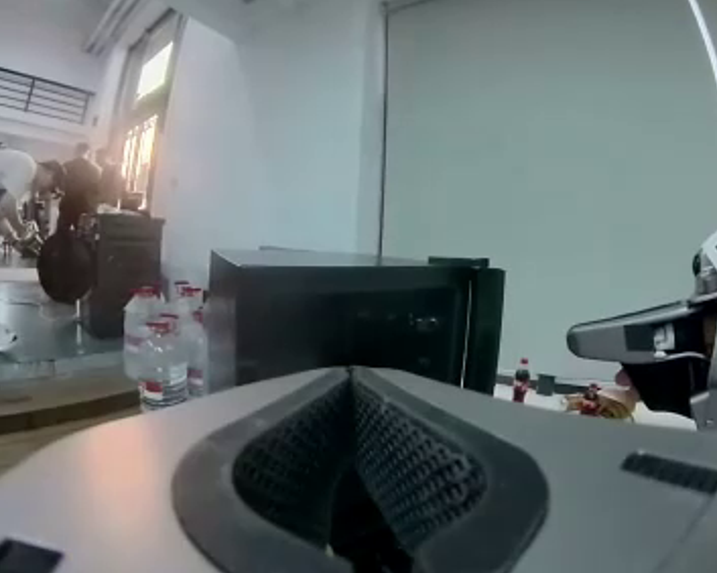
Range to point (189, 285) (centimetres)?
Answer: 201.8
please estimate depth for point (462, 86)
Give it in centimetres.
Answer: 149.1
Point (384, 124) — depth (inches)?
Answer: 69.2
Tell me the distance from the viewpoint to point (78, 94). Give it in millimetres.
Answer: 4303
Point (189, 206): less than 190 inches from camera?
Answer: yes
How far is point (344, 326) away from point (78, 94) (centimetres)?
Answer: 805.6
